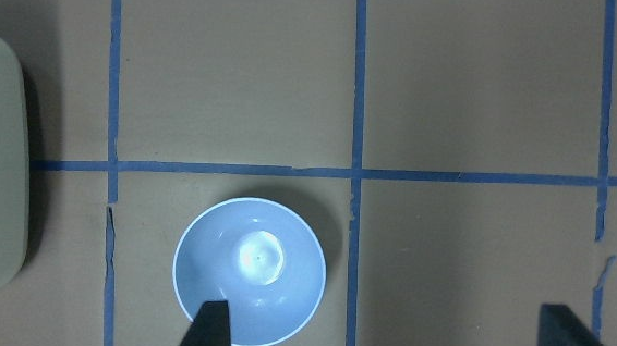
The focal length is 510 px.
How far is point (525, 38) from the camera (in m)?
0.49
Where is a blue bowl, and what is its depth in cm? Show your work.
Pixel: (247, 252)
Edges: (185, 232), (315, 309)
Size in pixels = sqrt((315 - 185)^2 + (309 - 232)^2) = 151 px
Real size: about 13.6 cm
Distance = focal length * real size / size in pixels = 510 * 13.6 / 151 = 45.9 cm
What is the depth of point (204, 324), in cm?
13.1
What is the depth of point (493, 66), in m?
0.50
